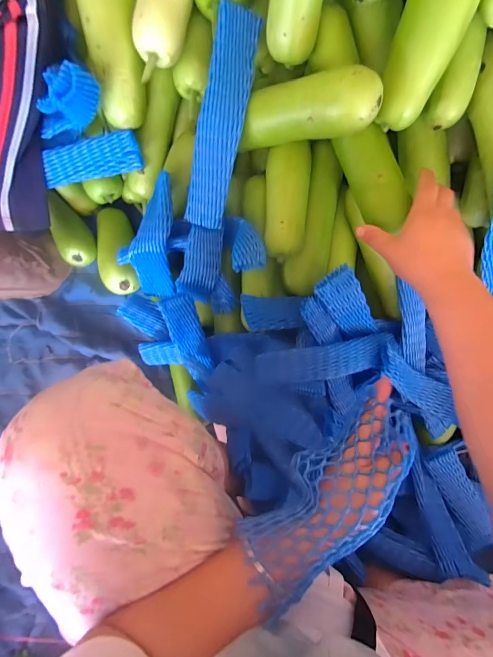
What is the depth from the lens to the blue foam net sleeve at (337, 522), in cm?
28.9
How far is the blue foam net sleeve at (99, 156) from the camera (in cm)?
45.8
